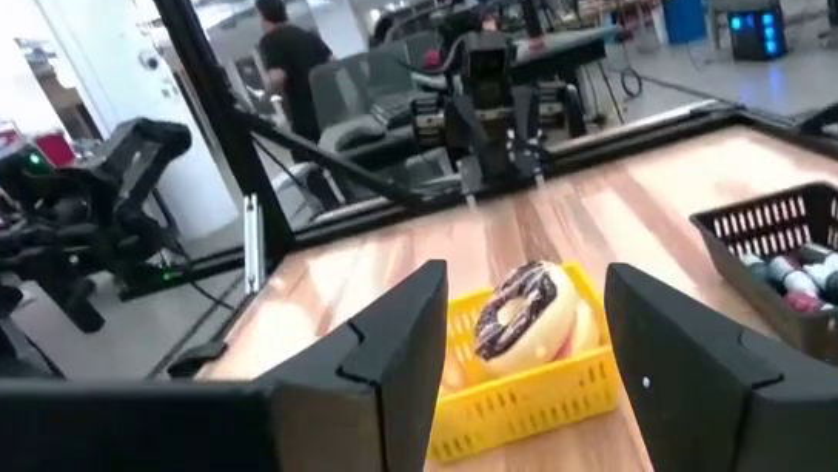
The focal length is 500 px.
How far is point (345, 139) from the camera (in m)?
1.112
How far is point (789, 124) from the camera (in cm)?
64.3
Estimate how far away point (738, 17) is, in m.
4.263
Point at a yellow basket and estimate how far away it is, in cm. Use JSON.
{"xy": [513, 407], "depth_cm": 30.1}
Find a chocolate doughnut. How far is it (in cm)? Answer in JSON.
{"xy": [527, 316], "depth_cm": 30.7}
